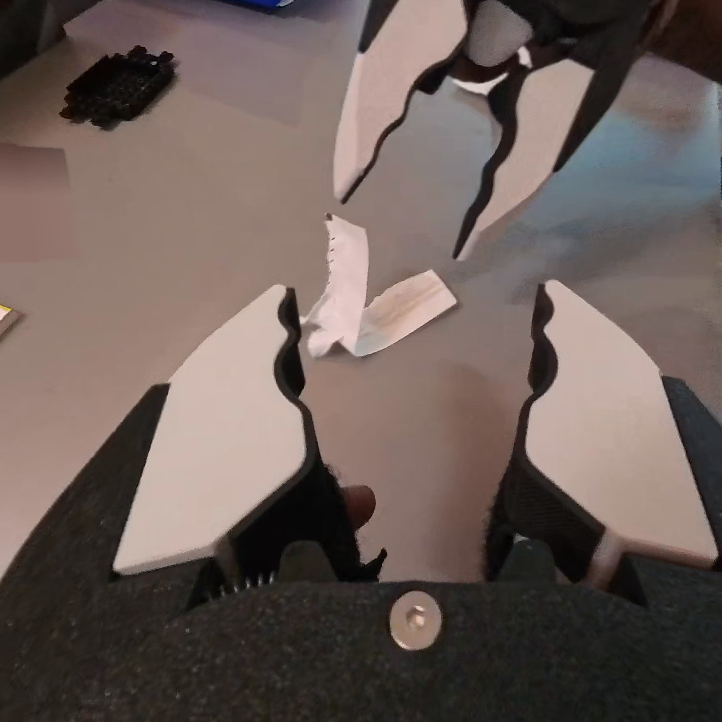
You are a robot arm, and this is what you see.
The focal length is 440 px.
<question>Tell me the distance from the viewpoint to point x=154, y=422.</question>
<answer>9 cm</answer>
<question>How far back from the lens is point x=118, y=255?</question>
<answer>28 cm</answer>
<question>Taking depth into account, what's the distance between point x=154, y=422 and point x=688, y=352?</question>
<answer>27 cm</answer>
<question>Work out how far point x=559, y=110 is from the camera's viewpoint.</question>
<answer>16 cm</answer>
